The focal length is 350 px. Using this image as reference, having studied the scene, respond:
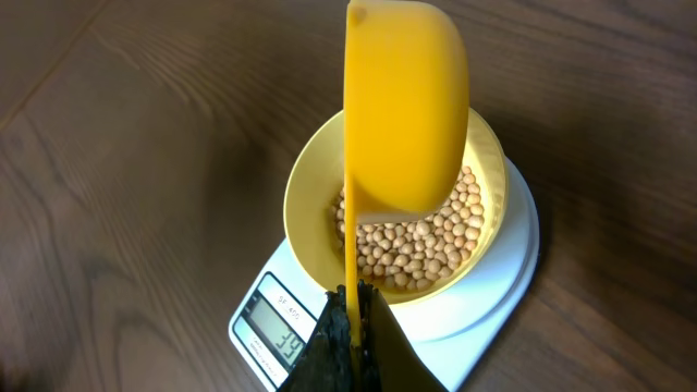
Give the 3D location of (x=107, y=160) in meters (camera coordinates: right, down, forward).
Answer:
(-0.315, -0.045, 0.463)

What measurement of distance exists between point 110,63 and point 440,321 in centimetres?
64.3

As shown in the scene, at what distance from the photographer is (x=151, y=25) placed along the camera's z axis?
561 mm

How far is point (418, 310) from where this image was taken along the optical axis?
0.645 feet

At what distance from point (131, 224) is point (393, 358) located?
41.4 centimetres

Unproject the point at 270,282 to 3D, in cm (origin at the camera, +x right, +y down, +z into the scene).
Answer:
(-5.6, 6.6, 26.3)

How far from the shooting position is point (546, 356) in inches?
7.70

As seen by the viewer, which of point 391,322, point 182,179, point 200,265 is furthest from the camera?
point 182,179

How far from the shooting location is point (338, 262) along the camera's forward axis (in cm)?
20.0

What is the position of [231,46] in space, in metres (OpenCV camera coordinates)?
(-0.143, -0.186, 0.442)

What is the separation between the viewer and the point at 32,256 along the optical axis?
45.4 cm

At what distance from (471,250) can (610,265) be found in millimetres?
86

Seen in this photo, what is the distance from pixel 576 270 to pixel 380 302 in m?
0.18

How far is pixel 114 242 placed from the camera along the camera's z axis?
393 millimetres

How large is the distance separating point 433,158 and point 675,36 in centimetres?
25.7

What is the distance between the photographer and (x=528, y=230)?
0.621ft

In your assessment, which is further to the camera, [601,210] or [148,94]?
[148,94]

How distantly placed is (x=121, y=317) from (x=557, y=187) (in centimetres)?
39.7

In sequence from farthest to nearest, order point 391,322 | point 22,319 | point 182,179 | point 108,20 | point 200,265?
point 108,20 > point 22,319 > point 182,179 > point 200,265 > point 391,322

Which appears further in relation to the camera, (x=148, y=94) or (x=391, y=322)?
(x=148, y=94)

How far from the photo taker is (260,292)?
0.869 feet

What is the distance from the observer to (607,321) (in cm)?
19.0
